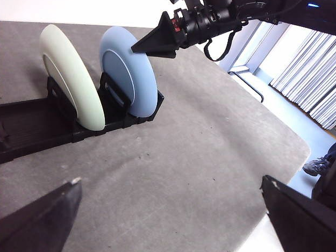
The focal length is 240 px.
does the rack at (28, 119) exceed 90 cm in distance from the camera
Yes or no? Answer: No.
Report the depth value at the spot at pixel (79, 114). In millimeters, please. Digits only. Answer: 421
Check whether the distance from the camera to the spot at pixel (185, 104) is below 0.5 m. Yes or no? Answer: No.
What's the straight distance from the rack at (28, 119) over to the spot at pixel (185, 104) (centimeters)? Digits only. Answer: 42.1
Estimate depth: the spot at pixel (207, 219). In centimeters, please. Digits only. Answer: 48.1
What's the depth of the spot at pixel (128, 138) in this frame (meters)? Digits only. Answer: 0.549
